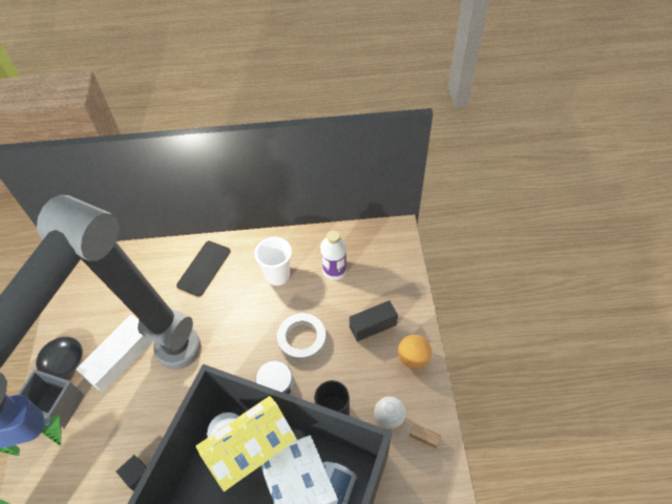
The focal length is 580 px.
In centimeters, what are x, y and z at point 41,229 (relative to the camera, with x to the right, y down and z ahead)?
(-45.4, -3.5, 90.0)

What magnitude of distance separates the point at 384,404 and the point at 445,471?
18.4 centimetres

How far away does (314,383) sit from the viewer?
1.329m

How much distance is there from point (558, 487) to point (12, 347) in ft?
5.452

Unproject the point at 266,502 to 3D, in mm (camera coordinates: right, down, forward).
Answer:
(-142, 508, 1184)

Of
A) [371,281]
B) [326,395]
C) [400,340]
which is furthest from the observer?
[371,281]

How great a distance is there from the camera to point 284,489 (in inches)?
42.94

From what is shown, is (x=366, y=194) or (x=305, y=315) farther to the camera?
(x=366, y=194)

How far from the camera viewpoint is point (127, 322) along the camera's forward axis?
4.507ft

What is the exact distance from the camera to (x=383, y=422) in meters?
1.225

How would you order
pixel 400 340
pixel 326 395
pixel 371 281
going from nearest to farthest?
pixel 326 395
pixel 400 340
pixel 371 281

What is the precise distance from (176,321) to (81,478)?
1.245 feet

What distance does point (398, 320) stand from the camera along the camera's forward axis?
141.4cm

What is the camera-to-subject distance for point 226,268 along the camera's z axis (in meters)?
1.515

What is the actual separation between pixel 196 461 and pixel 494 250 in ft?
5.057

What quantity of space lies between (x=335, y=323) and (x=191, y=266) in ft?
1.340

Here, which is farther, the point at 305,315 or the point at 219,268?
the point at 219,268

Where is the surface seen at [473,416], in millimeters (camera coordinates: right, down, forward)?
(466, 559, 1989)

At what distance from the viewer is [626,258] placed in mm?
2333

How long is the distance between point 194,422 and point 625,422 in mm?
1492

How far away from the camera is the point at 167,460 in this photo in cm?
111.8

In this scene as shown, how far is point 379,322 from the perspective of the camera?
1.354m

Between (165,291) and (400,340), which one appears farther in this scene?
(165,291)
